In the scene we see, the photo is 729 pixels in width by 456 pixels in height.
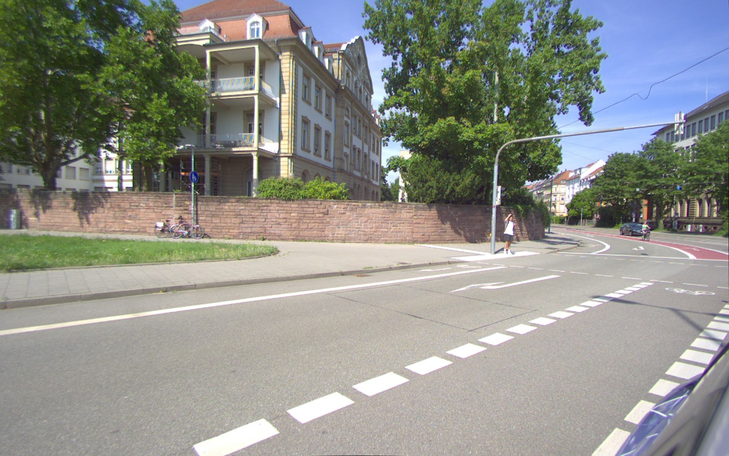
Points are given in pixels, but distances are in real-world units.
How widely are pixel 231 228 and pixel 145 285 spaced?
12.4 metres

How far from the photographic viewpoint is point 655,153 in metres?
64.0

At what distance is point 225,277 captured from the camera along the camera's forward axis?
354 inches

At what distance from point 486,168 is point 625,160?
241 feet

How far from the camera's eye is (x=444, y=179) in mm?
20848

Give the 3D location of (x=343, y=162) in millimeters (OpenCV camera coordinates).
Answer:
(-1910, -6715, 43104)

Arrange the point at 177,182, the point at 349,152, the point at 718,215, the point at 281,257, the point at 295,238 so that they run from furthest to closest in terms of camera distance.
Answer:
1. the point at 718,215
2. the point at 349,152
3. the point at 177,182
4. the point at 295,238
5. the point at 281,257

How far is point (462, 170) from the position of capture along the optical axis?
21259 millimetres

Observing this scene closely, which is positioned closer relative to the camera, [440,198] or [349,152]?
[440,198]

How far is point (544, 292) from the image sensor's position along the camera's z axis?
819 cm

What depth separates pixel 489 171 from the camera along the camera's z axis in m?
26.0

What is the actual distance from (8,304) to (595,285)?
11.9 meters

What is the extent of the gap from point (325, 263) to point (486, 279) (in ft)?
15.8

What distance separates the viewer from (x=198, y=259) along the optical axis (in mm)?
11070

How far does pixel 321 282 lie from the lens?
9.23 m

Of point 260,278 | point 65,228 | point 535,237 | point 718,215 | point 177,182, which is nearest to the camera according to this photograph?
point 260,278

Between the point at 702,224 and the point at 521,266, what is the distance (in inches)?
2776

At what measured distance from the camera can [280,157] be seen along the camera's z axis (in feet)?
105

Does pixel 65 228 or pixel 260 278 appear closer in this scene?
pixel 260 278

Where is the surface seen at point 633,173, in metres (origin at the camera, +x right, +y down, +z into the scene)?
(47.72, -8.49, 65.77)

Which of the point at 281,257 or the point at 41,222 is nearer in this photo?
the point at 281,257

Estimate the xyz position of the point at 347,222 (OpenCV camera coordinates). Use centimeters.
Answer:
(-63, -4, 2051)

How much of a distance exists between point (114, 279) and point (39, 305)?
176 cm
